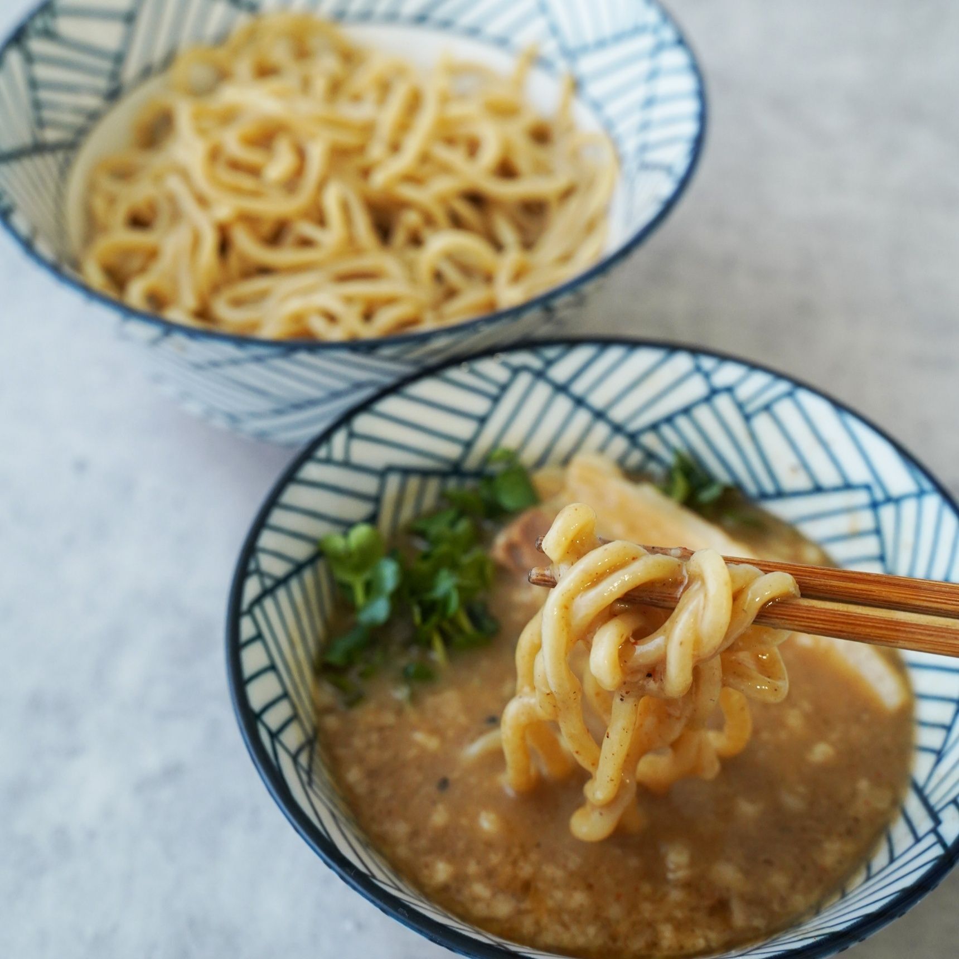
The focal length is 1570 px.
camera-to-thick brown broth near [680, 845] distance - 310 millimeters
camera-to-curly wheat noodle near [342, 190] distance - 434 millimeters
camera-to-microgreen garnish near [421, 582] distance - 346 millimeters
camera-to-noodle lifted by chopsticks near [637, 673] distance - 280 millimeters
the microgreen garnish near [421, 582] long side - 63 millimeters
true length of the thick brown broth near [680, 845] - 108 millimeters
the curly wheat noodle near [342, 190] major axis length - 147 millimeters
